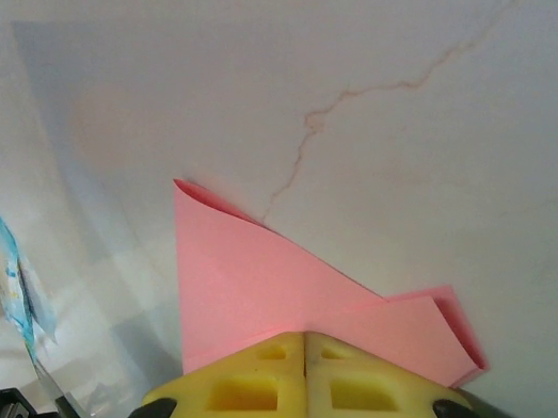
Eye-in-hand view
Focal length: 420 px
How far is the pink paper at x=249, y=288 from where the picture was taken?
Around 104 mm
How far is the spot at pixel x=266, y=408 from where the picture was taken?
Around 73 mm
How far is the spot at pixel x=393, y=328 from where the picture was taken?
Around 73 mm
How far is the spot at pixel x=428, y=180 from where the picture was taken?
Around 59 mm
How far is the spot at pixel x=287, y=272 from where the picture was taken?
Around 91 mm
How far is the spot at pixel x=405, y=234 from where the picture was taken?
Around 65 mm
Identify the one closer to the camera: the spot at pixel x=125, y=134 or the spot at pixel x=275, y=246.
The spot at pixel x=275, y=246
